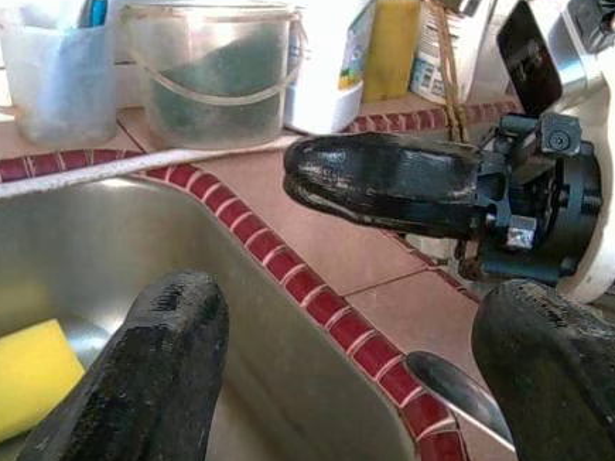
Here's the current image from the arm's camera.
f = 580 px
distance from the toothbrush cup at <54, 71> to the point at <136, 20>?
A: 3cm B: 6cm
B
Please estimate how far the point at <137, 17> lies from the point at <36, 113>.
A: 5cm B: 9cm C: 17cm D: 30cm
B
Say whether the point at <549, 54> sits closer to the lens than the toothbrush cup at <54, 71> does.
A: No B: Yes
B
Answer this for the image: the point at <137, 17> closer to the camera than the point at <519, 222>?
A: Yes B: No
B
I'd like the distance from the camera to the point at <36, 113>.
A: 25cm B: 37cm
B
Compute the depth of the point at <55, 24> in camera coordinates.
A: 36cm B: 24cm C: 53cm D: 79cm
A
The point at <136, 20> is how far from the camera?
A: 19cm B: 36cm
B
